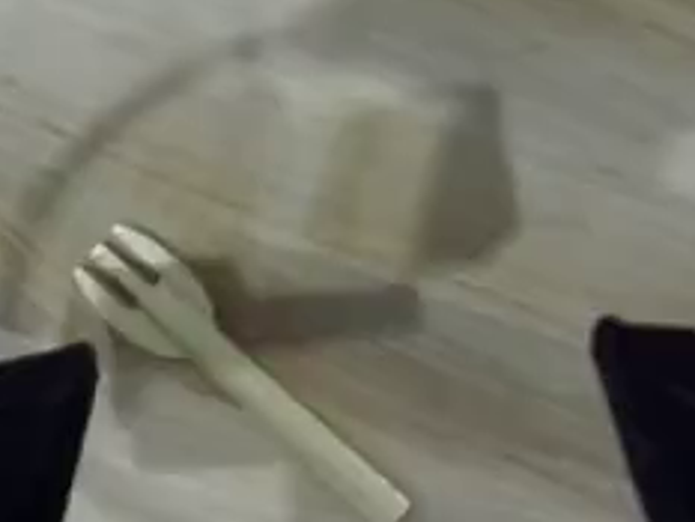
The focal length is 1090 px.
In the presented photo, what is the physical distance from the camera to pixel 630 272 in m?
0.302

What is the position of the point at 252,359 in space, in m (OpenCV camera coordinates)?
(-0.026, 0.027, 0.299)

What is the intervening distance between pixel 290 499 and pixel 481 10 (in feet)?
0.472

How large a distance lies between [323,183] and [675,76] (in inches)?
3.92

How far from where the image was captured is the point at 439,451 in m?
0.305

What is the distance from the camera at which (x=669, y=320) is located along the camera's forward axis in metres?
0.304

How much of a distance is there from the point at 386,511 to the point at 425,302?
2.34 inches

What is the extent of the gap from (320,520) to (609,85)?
0.144 metres

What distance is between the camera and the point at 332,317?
29.9cm

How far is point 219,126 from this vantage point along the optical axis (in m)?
0.292

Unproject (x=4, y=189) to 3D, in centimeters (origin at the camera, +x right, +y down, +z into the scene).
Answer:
(-9.2, -1.9, 29.1)

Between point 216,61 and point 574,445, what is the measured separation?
14.5cm

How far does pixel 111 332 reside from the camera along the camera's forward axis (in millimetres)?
297

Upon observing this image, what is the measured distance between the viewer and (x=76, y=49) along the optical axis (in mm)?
288

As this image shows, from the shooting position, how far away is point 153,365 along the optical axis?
0.299 meters

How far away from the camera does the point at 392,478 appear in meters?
0.306

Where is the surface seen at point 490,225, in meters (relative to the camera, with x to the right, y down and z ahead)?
(0.039, -0.010, 0.298)

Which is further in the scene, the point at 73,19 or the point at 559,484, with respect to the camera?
the point at 559,484
